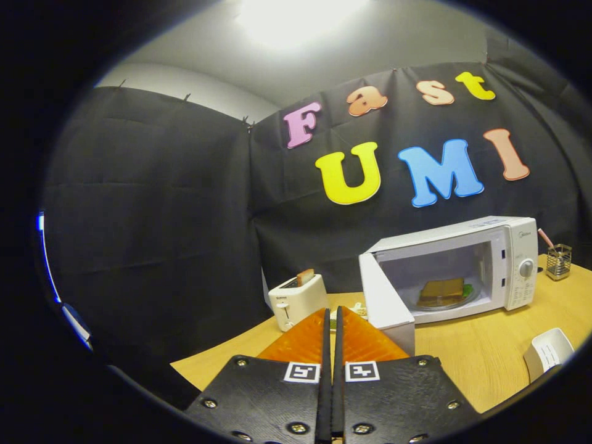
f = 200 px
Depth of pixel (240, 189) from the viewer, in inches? 45.1 in.
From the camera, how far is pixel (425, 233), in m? That's 0.471 m.
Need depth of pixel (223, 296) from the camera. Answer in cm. Somewhere near 88.8 cm.
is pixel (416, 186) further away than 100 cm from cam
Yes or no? no
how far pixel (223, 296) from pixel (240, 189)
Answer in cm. About 67.7 cm apart.
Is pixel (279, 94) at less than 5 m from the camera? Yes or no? yes
